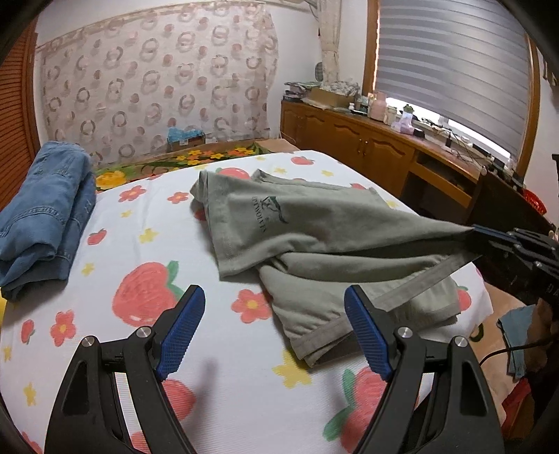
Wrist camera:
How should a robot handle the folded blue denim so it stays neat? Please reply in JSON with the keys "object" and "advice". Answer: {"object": "folded blue denim", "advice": "Grip all the folded layers together or support the stack from below, and lift slowly so it doesn't unfold."}
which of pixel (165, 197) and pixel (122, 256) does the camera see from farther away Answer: Pixel (165, 197)
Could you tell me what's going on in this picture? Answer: A grayish-green garment is spread on a white surface patterned with strawberries and flowers, with folded denim to the left, dark gripper fingers in the foreground, another dark arm at the right by the garment, and wooden cabinets and a window blind behind.
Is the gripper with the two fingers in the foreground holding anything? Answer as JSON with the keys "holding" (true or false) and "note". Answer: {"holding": false, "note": "The two fingers are spread open with nothing clamped between them."}
